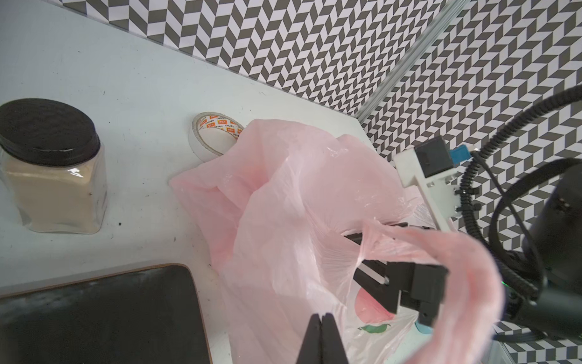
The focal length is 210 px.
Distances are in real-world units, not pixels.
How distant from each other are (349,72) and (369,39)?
9.0 cm

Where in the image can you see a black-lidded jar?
(50, 166)

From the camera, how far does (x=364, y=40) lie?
591 millimetres

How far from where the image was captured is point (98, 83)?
1.069ft

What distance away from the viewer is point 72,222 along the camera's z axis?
0.202 metres

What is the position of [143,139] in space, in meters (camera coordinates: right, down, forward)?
(-0.194, -0.051, 0.311)

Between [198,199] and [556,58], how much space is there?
2.577 ft

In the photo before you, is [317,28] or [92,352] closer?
[92,352]

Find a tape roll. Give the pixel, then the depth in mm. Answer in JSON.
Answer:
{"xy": [215, 133], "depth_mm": 378}

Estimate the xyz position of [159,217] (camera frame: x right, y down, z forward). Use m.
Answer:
(-0.150, 0.040, 0.261)

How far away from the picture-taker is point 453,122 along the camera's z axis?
1.960 feet

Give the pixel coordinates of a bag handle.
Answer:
(457, 255)

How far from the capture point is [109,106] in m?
0.314

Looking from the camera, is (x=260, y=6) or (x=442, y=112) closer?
(x=260, y=6)

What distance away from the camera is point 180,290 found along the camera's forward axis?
0.708ft

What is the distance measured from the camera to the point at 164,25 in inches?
17.05

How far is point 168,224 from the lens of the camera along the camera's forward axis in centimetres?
26.1

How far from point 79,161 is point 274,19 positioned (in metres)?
0.453

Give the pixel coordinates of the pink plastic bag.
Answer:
(285,199)

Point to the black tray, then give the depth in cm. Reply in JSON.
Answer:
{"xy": [103, 324], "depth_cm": 17.8}

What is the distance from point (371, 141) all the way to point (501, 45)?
406 mm

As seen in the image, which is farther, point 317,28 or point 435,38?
point 435,38
